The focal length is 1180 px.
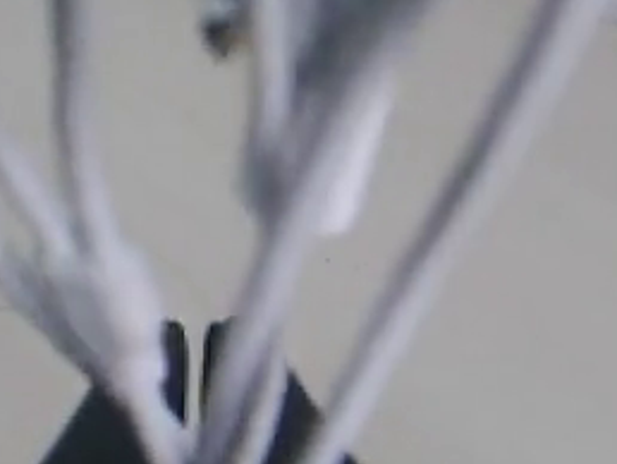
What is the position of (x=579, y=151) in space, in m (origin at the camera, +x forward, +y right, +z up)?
(0.596, 0.132, 0.040)

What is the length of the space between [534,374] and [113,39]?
0.341m

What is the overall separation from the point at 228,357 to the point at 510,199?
18.99 inches

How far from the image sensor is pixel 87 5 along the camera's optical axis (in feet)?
2.421

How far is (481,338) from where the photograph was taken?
0.518m

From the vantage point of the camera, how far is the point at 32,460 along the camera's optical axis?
49.0 cm

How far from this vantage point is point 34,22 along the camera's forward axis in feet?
2.399

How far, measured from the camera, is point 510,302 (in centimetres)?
53.1

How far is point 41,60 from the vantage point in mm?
699

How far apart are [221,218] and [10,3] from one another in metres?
0.268

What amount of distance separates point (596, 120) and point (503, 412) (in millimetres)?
189

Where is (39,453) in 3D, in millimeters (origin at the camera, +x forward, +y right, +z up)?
(493, -111, -91)

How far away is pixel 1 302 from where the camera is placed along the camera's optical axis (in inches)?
21.85

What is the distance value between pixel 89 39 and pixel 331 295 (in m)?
0.263

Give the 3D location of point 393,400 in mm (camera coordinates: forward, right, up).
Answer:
(499, 34, -67)

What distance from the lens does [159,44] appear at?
699mm

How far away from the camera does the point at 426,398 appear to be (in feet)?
1.635

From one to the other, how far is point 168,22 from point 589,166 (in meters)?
0.271
